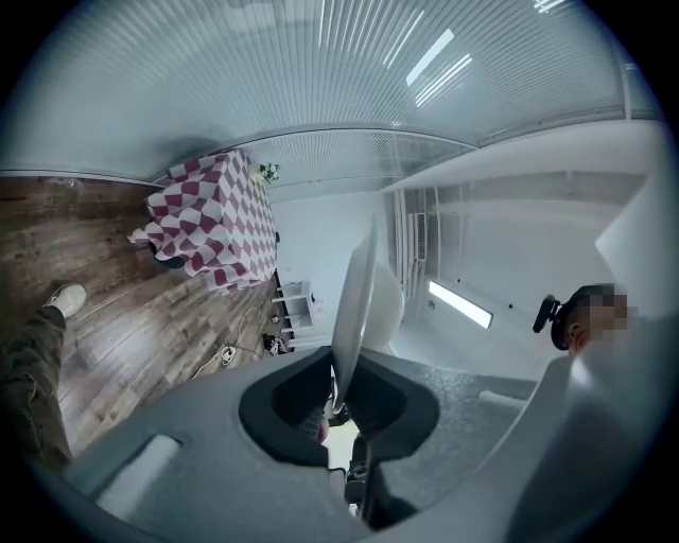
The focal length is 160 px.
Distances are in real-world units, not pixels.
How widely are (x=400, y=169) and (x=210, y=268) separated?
1.837 m

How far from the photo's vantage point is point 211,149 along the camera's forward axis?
1.880 feet

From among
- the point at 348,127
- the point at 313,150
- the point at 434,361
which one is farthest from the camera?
the point at 434,361

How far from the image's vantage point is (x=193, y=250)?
529mm

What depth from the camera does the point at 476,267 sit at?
193.8 cm

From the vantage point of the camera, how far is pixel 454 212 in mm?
2175

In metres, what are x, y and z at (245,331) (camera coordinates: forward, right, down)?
(1.680, -1.092, 0.725)

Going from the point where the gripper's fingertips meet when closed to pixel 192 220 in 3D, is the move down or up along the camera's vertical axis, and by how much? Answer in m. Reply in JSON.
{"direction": "up", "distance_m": 0.253}

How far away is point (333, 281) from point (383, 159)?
99.09 inches

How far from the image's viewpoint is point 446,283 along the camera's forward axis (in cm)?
254.1

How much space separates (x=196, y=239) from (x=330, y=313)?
10.812 ft

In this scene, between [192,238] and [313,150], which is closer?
[192,238]

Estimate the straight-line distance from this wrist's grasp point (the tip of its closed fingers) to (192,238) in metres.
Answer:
0.725

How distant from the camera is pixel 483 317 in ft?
4.527

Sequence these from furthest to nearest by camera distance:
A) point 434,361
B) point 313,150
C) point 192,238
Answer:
1. point 434,361
2. point 313,150
3. point 192,238

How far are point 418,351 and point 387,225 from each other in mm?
2577

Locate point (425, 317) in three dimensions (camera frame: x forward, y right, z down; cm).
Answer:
(324.2, 198.6, 105.8)

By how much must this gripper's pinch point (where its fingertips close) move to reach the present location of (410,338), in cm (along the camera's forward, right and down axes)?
(293.7, 152.1, 138.9)

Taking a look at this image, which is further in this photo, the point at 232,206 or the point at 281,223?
the point at 281,223

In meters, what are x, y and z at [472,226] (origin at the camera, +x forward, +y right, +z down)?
(1.903, 1.998, -0.656)

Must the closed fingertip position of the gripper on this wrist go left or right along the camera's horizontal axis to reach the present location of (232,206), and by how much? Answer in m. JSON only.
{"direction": "left", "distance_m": 0.453}

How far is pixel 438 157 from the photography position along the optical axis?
1074 millimetres

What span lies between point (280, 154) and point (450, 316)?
3.355m

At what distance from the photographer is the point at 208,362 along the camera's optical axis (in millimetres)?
954

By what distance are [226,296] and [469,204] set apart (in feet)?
11.022

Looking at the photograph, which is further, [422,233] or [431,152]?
[422,233]

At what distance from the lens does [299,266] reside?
3.175 m
